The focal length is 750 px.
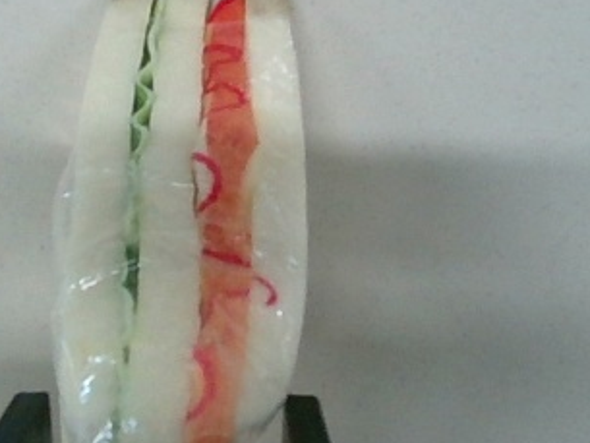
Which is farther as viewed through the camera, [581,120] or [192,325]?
[581,120]

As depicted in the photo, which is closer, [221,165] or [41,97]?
[221,165]

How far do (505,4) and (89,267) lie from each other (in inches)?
5.15

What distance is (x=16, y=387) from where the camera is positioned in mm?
216

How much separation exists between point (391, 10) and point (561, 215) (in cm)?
7.7

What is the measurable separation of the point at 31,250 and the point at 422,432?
128 millimetres

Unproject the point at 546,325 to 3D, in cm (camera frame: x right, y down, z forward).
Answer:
(7.3, 3.0, 23.0)

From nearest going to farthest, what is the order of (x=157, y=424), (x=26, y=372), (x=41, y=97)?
(x=157, y=424) < (x=41, y=97) < (x=26, y=372)

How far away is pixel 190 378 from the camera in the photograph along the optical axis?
0.472 ft

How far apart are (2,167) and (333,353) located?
0.355 ft

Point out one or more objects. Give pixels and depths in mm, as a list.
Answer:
- tray (567, 4): 205 mm
- wrapped sandwich (180, 258): 146 mm

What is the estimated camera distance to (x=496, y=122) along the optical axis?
212 mm

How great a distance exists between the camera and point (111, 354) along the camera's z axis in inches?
5.65

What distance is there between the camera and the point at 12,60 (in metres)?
0.191

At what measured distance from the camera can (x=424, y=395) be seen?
231mm

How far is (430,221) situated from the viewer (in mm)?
217

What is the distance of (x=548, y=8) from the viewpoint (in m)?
0.205

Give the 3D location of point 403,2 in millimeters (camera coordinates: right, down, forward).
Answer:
(28, -58, 200)
